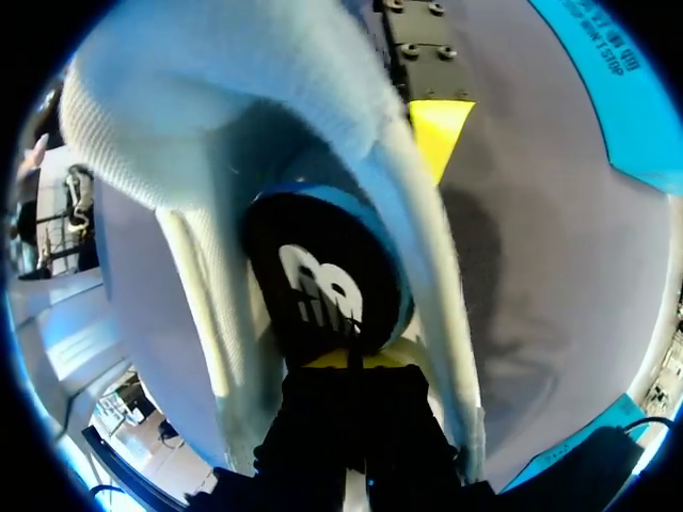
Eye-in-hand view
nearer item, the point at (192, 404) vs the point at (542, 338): The point at (542, 338).
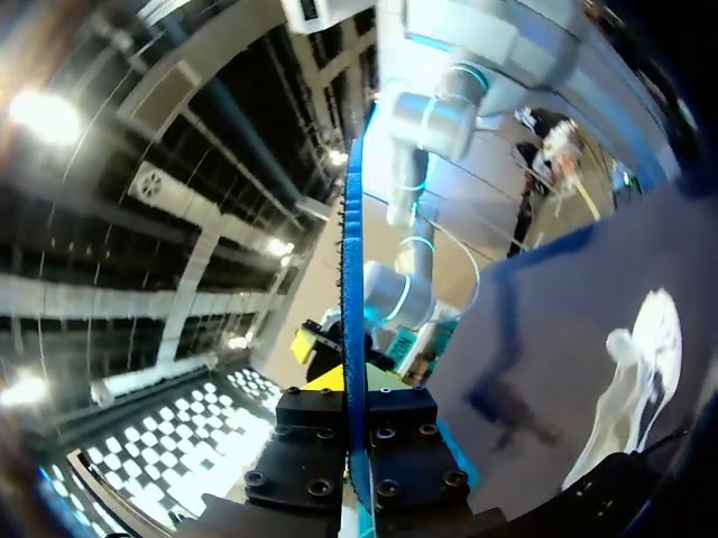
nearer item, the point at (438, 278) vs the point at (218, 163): The point at (438, 278).
